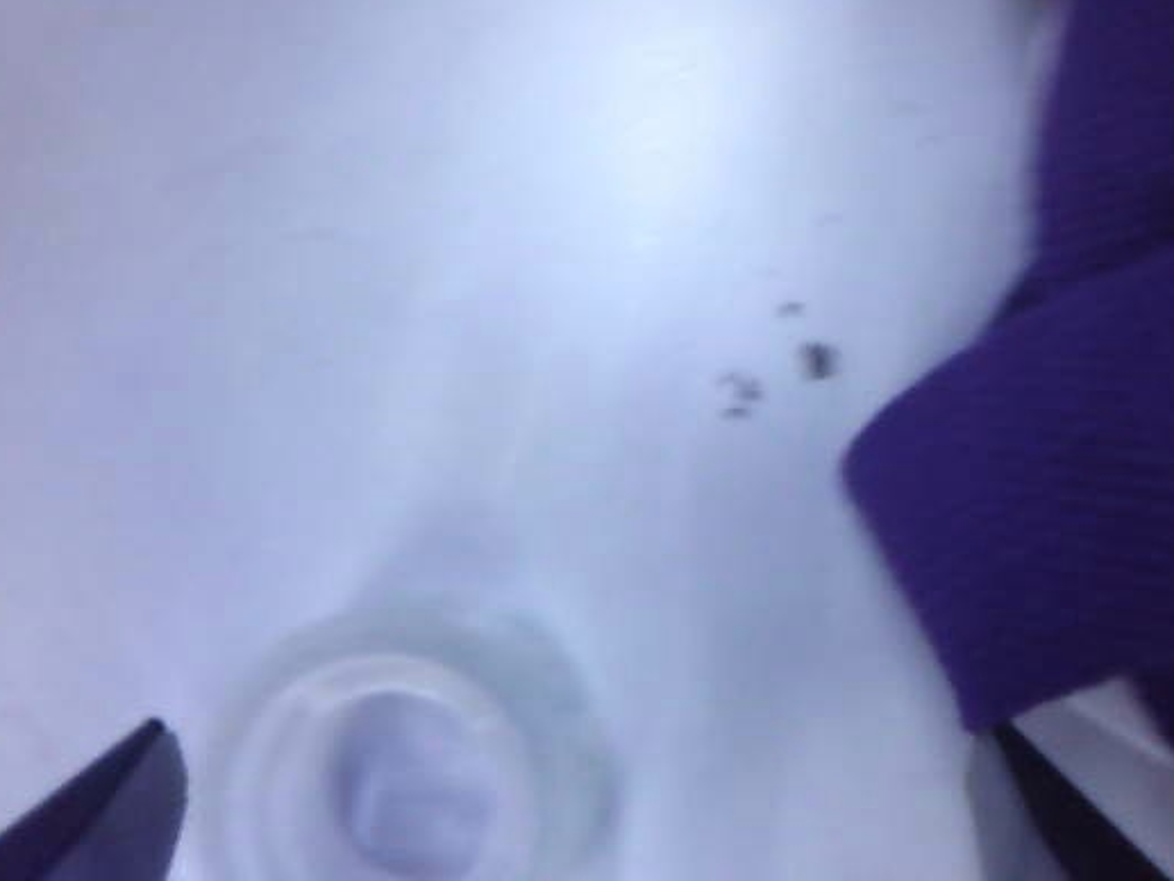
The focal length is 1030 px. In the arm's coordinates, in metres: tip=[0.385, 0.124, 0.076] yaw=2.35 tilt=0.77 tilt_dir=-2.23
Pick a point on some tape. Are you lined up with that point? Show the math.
Tape: pixel (416, 757)
Going straight down, the gripper lands at: (650, 680)
Offset right in the image: about -0.032 m
Offset up in the image: about -0.011 m
Image right, in the arm's axes = (cos(yaw), sin(yaw)) = (cos(2.35), sin(2.35)) = (-0.703, 0.711)
Image up, in the arm's axes = (-sin(yaw), cos(yaw)) = (-0.711, -0.703)
Move = offset right * image right + offset up * image up = -0.032 * (-0.703, 0.711) + (-0.011) * (-0.711, -0.703) = (0.030, -0.015) m
Target = tip + move = (0.385, 0.124) + (0.030, -0.015) = (0.415, 0.109) m
Length of the move = sqrt(0.030^2 + (-0.015)^2) = 0.034 m
Lined up (within 0.02 m)? 0.034 >= 0.02, so no
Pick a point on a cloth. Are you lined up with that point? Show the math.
Cloth: pixel (1172, 382)
Going straight down, the gripper lands at: (650, 680)
Offset right in the image: about 0.051 m
Offset up in the image: about 0.031 m
Image right, in the arm's axes = (cos(yaw), sin(yaw)) = (cos(2.35), sin(2.35)) = (-0.703, 0.711)
Image up, in the arm's axes = (-sin(yaw), cos(yaw)) = (-0.711, -0.703)
Move = offset right * image right + offset up * image up = 0.051 * (-0.703, 0.711) + 0.031 * (-0.711, -0.703) = (-0.058, 0.014) m
Target = tip + move = (0.385, 0.124) + (-0.058, 0.014) = (0.327, 0.138) m
Length of the move = sqrt((-0.058)^2 + 0.014^2) = 0.060 m
Lined up (within 0.02 m)? 0.060 >= 0.02, so no
